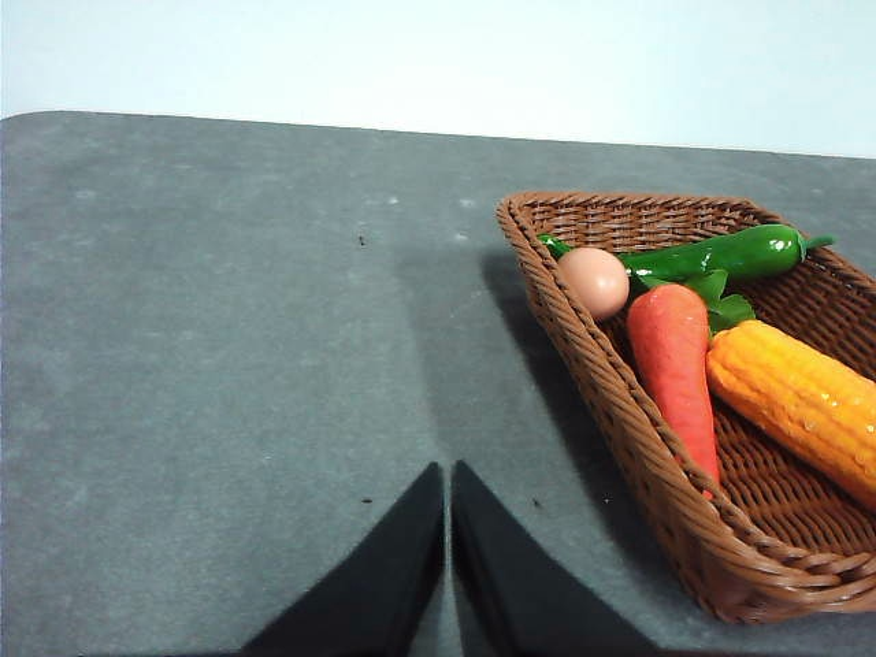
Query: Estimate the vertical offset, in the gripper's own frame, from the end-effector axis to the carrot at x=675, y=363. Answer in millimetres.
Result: Down 50 mm.
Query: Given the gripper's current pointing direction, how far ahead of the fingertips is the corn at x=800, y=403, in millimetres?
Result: 145 mm.
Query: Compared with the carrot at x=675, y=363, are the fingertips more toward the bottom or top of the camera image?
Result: Bottom.
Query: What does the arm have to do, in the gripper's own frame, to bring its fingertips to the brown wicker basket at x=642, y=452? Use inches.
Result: Right 2.7 in, down 1.9 in and forward 3.5 in.
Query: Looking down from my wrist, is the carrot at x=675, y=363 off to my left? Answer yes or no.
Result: No.
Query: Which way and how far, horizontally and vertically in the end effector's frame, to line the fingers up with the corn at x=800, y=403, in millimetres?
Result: Right 156 mm and down 58 mm.
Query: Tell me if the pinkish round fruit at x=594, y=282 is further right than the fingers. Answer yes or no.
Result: Yes.
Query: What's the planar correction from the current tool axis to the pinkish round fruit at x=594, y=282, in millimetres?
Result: Right 83 mm and down 28 mm.
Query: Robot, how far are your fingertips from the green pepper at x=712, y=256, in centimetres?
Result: 32.0 cm.
